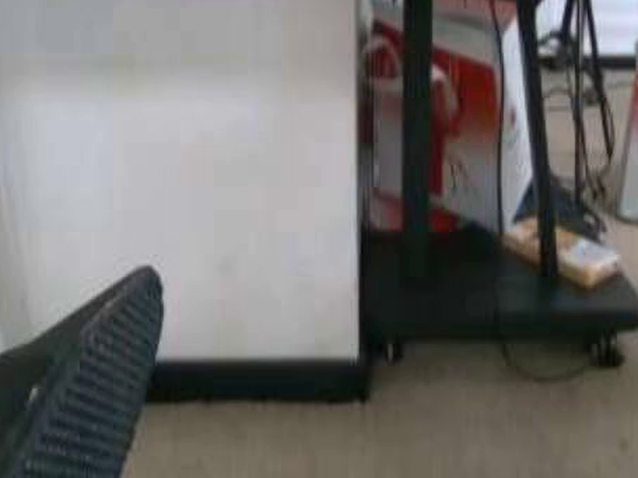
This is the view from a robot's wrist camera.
Is pixel (x=620, y=134) nearer the camera than the black stand located at (x=420, y=115), or is it the reverse? Answer in a sentence. Of pixel (x=620, y=134) and the black stand located at (x=420, y=115), the lower depth value goes to the black stand located at (x=420, y=115).
In three-dimensional space, how far apart are the black stand located at (x=420, y=115) and pixel (x=588, y=359)? Answer in a sentence. Between the black stand located at (x=420, y=115) and pixel (x=588, y=359), the distance is 370 millimetres.
Work out how far pixel (x=62, y=147) is from the camera's viewpoint. Answer in a sentence. Along the camera's viewing axis, pixel (x=62, y=147) is 852 millimetres out.
Checking: how far is pixel (x=199, y=426) from my camera right now? Answer in a sentence. The depth of pixel (x=199, y=426) is 889 millimetres.
How far is pixel (x=202, y=91) away from pixel (x=620, y=134)? Answer in a sentence. The vector from pixel (x=202, y=91) to pixel (x=620, y=134) has a length of 1540 millimetres.
Pixel (x=475, y=280) or pixel (x=358, y=190): which one is nearer the camera? Answer in a sentence. Comparing pixel (x=475, y=280) with pixel (x=358, y=190), the nearer to the camera is pixel (x=358, y=190).
